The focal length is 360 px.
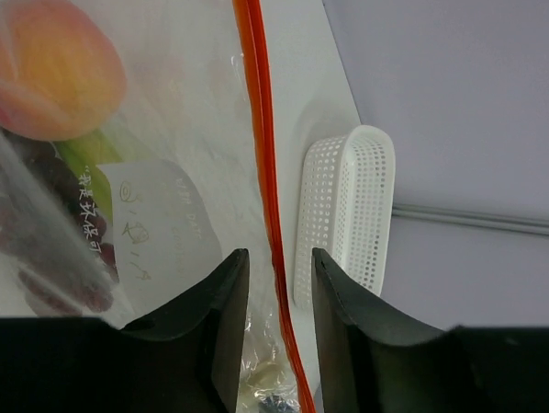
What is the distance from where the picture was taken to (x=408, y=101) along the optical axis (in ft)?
2.271

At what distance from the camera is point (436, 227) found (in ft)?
2.979

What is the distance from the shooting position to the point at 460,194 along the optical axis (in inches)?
32.65

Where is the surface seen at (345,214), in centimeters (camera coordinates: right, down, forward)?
(14.7, 1.7, 74.3)

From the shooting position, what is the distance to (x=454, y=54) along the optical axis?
1.903 feet

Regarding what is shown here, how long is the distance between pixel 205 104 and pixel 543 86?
52.5 centimetres

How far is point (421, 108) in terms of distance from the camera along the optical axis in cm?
69.2

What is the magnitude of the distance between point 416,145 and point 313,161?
12.72 inches

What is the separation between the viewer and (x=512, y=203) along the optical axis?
30.49 inches

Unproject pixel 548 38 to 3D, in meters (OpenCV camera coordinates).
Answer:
(0.386, -0.237, 0.502)

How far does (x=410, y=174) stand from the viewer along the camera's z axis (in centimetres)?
85.1

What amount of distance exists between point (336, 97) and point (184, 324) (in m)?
0.644

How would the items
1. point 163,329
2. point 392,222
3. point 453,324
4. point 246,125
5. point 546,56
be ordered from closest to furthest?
point 163,329
point 246,125
point 546,56
point 453,324
point 392,222

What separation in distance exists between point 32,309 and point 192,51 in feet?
0.970

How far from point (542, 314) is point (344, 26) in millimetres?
669

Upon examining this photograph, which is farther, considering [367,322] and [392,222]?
[392,222]

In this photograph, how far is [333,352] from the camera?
0.099m

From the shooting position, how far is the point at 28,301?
0.931 feet

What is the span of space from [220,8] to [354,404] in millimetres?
452

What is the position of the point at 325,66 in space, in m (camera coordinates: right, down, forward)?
(0.088, -0.241, 0.622)

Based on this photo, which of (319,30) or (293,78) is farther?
(319,30)

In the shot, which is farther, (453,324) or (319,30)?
(453,324)

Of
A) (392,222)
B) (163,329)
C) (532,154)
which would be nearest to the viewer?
(163,329)
